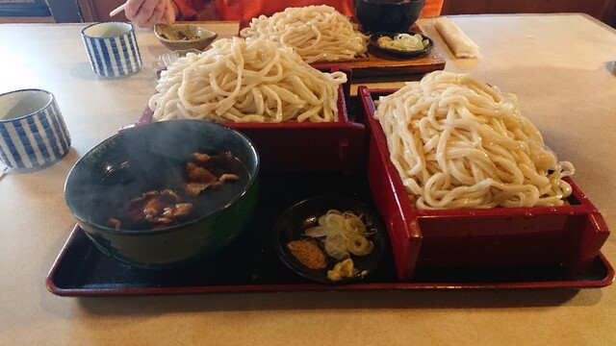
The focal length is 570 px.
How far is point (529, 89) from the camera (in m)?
0.683
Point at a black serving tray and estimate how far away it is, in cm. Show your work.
Position in the image: (266, 263)
Opposite edges: (54, 263), (604, 259)
Span in pixels = sqrt((604 - 54)**2 + (263 - 259)**2) = 550 px
Physical span ~ 39.5 cm
Distance = focal length * physical span / span in pixels = 570 * 39.5 / 550 = 40.9 cm
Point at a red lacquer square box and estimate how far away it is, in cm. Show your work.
Position in the image: (475, 225)
Opposite edges: (372, 190), (593, 258)
Span in pixels = sqrt((593 - 372)**2 + (258 - 190)**2) = 231 px
Physical span ~ 16.1 cm
Distance = focal length * physical span / span in pixels = 570 * 16.1 / 231 = 39.7 cm
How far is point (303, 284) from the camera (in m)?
0.399
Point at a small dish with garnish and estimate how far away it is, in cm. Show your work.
Position in the image: (330, 239)
Opposite edges: (274, 234), (385, 243)
Span in pixels = sqrt((385 - 274)**2 + (243 - 234)**2) = 111 px
Physical span ~ 8.4 cm
Distance = focal length * physical span / span in pixels = 570 * 8.4 / 111 = 43.1 cm
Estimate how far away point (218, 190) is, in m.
0.430
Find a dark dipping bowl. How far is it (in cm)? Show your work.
Position in the image: (161, 172)
Opposite edges: (66, 201), (257, 182)
Span in pixels = sqrt((257 - 66)**2 + (201 - 182)**2) = 192 px
Physical span ~ 14.0 cm
Distance = focal length * physical span / span in pixels = 570 * 14.0 / 192 = 41.6 cm
